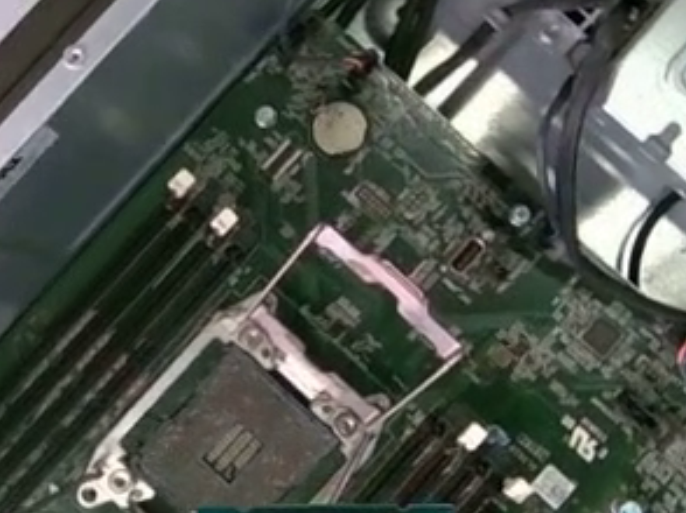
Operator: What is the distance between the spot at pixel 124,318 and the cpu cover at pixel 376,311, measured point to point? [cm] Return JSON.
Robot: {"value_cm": 9.2}
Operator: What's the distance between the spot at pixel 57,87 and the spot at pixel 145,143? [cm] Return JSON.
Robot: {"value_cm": 12.0}
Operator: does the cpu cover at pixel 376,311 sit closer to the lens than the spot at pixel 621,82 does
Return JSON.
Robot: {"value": false}
